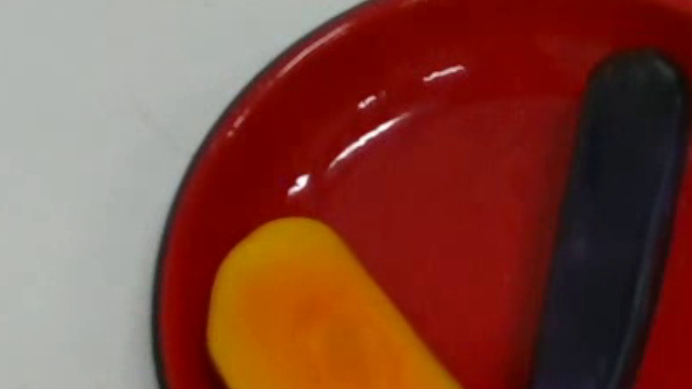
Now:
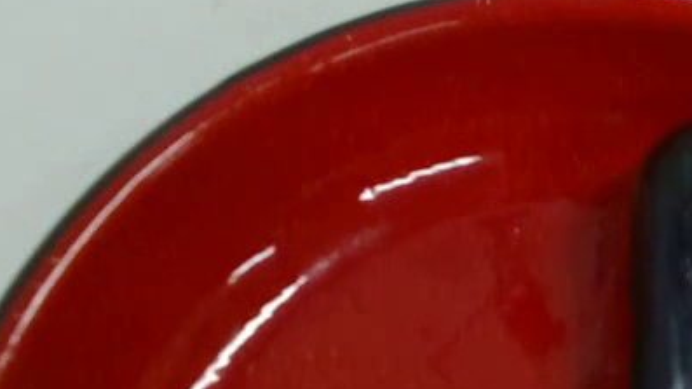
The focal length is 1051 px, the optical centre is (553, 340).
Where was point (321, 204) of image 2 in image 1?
[410, 80]
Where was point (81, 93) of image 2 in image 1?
[288, 7]
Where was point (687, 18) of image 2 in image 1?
out of view
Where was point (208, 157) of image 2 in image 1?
[350, 41]
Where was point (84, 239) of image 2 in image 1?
[281, 74]
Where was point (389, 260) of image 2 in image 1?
[444, 117]
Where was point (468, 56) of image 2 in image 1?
[502, 2]
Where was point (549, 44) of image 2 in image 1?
out of view
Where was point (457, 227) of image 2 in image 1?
[487, 103]
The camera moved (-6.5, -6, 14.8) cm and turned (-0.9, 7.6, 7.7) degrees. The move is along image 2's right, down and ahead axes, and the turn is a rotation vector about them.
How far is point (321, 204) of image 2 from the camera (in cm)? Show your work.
Match in image 1: (410, 80)
Lens distortion: small
Corrected for the turn = (410, 80) rotated by (0.9, -7.6, -7.7) degrees = (228, 86)
Disparity in y = 86 - 204 = -118 px
Pixels from centre = 86 - 340 = -254 px
Depth = (focal length × move down - pixels from centre × move ahead) / disparity = (1051 × (-6) - (-254) × 14.8) / (-118) = (-6306 - (-3759.2)) / (-118) = -2546.8 / (-118) = 21.6 cm
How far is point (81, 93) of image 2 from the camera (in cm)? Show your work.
Match in image 1: (288, 7)
Lens distortion: small
Corrected for the turn = (288, 7) rotated by (0.9, -7.6, -7.7) degrees = (86, 23)
Disparity in y = 23 - 93 = -70 px
Pixels from centre = 23 - 340 = -317 px
Depth = (focal length × move down - pixels from centre × move ahead) / disparity = (1051 × (-6) - (-317) × 14.8) / (-70) = (-6306 - (-4691.6)) / (-70) = -1614.4 / (-70) = 23.1 cm
